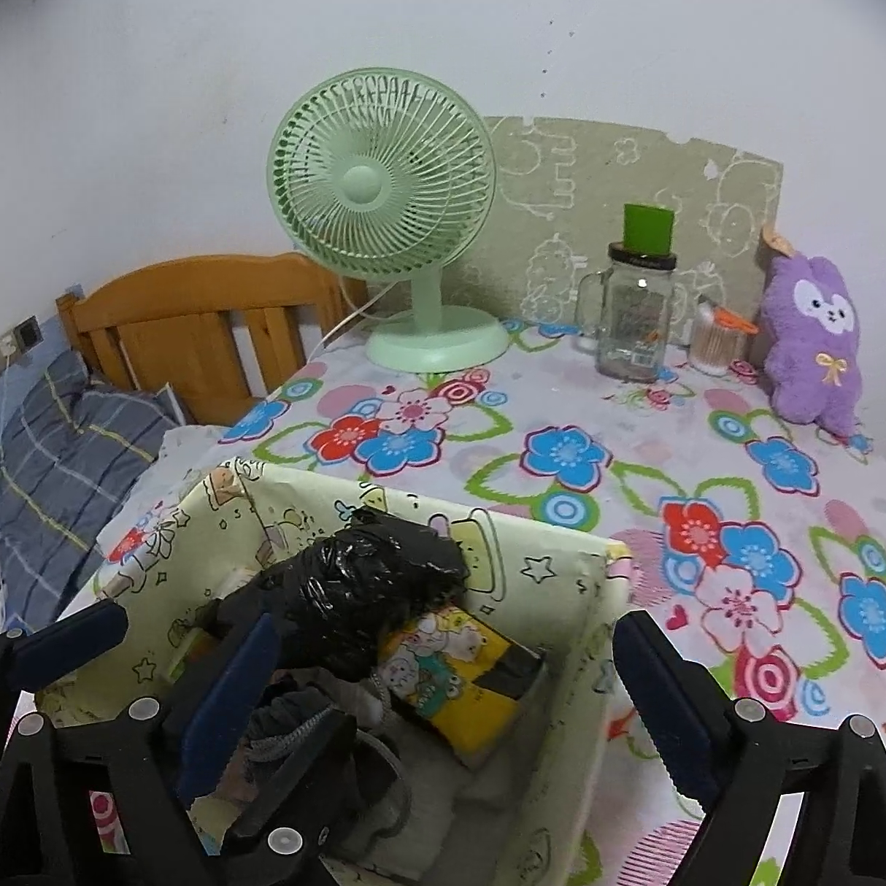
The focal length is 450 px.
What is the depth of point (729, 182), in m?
0.364
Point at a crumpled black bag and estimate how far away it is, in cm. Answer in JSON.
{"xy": [369, 584], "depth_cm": 14.6}
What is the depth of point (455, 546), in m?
0.162
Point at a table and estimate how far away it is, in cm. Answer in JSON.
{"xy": [595, 400], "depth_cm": 42.2}
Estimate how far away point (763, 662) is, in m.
0.206
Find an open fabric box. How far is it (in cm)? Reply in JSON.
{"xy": [566, 576], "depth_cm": 17.4}
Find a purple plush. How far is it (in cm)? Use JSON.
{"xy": [814, 341], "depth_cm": 34.6}
